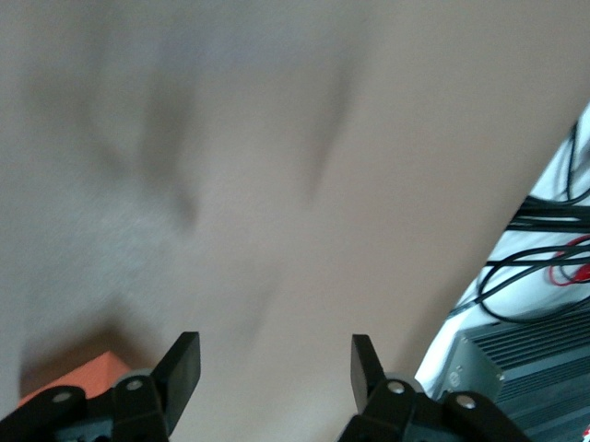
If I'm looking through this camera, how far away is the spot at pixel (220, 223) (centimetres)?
20.4 cm

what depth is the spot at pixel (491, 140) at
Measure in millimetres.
244 mm

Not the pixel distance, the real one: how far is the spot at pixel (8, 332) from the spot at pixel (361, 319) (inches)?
8.9 in

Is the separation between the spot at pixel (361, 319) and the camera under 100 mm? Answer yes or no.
No

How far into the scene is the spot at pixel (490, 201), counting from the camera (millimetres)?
271 mm

